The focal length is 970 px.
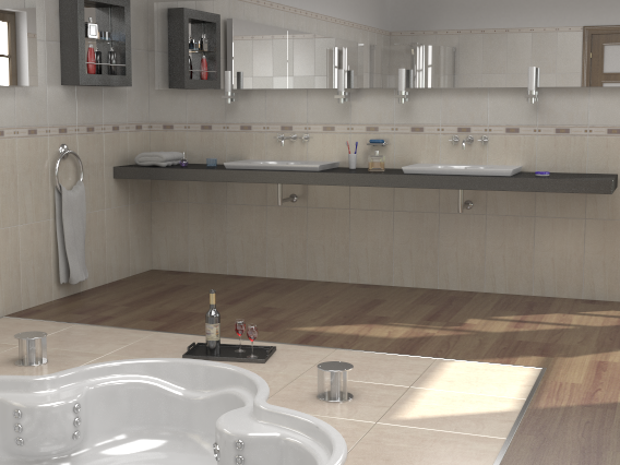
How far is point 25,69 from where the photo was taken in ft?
17.8

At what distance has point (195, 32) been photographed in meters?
6.61

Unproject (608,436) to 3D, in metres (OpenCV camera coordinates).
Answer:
(1.09, 0.74, 3.54)

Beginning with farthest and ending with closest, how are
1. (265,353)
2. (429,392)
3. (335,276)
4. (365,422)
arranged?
1. (335,276)
2. (265,353)
3. (429,392)
4. (365,422)

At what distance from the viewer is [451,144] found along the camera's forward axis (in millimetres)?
6171

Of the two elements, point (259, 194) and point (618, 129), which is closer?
point (618, 129)

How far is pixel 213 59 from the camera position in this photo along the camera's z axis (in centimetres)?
659

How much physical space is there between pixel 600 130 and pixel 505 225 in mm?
818

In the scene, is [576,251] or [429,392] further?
[576,251]

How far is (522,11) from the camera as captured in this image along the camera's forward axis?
583 centimetres

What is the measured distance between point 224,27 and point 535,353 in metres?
3.16

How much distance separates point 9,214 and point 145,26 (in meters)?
1.96

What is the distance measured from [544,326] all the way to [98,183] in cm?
298

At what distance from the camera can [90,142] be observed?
245 inches

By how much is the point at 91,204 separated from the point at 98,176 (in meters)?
0.20

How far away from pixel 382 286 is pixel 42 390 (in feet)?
9.09

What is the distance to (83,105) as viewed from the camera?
20.1 feet

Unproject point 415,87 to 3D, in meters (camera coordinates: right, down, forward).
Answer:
(0.67, -0.92, 6.12)

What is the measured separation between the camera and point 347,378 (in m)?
4.28

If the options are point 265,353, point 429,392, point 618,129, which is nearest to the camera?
point 429,392

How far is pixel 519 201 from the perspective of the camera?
6069mm

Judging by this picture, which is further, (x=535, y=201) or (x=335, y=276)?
(x=335, y=276)

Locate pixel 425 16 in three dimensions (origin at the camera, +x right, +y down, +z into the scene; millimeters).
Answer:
(721, -1351, 6047)
